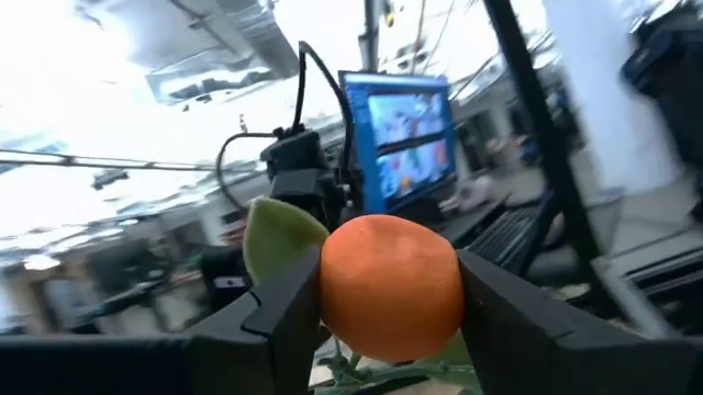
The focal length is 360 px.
How far does pixel (266, 75) lie from the point of view of this shot?
It's about 3.83 m away.
Not the pixel distance, the real one: how far is pixel (266, 75) from pixel (537, 138)?
Looks like 3.71 m.
Give me the range from the camera to pixel (479, 229).
The camera is 1.05 m from pixel (479, 229).
Find the distance between pixel (37, 135) and pixel (456, 144).
They're about 3.86 m apart.
So how far is pixel (494, 189) from pixel (74, 40)?
roughly 3.47 m
depth of pixel (456, 144)
It's about 1.43 m away.
Is it pixel (494, 189) or pixel (37, 135) that's farther from the camera?
Pixel (37, 135) sits farther back.
